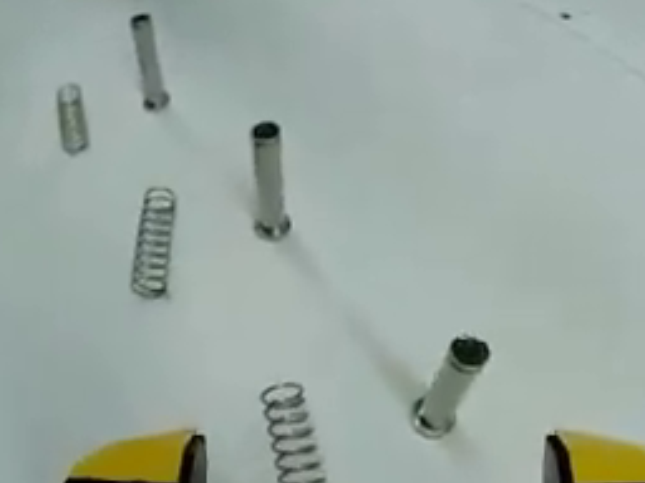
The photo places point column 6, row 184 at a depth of 26 cm.
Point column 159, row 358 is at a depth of 20 cm.
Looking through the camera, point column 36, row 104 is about 30 cm away.
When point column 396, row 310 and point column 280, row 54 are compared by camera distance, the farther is point column 280, row 54.
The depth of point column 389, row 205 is 25 cm.
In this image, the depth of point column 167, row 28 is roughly 36 cm.
